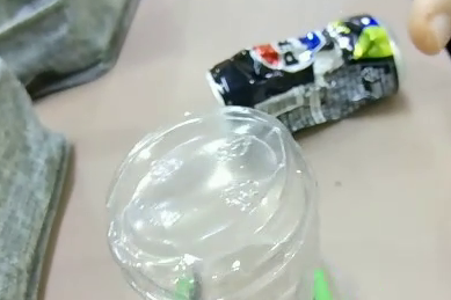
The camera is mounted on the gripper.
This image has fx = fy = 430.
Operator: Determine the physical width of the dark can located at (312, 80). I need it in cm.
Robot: approx. 5.2 cm
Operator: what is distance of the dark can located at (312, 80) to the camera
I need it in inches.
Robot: approx. 9.1 in
